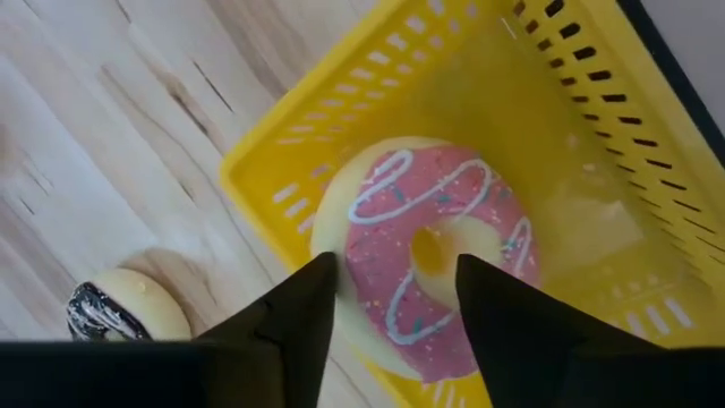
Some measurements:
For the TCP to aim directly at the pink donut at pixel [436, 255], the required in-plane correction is 11 millimetres right and 5 millimetres up.
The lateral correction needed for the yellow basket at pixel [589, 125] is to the right.
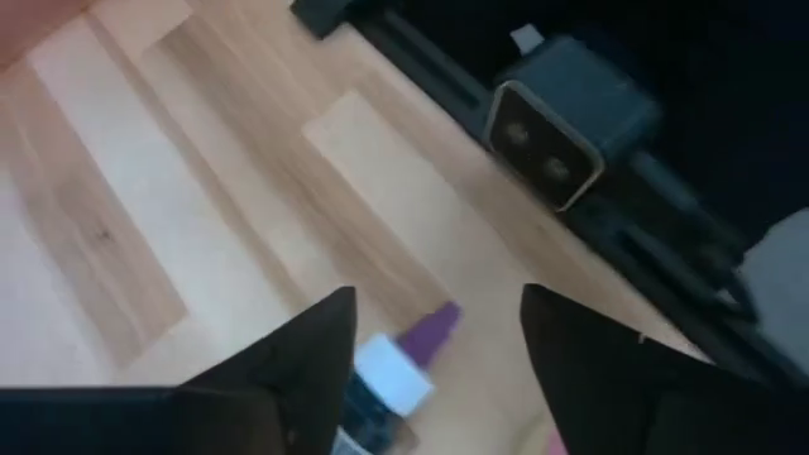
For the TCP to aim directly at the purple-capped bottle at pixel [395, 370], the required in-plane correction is 14 millimetres left and 31 millimetres down.
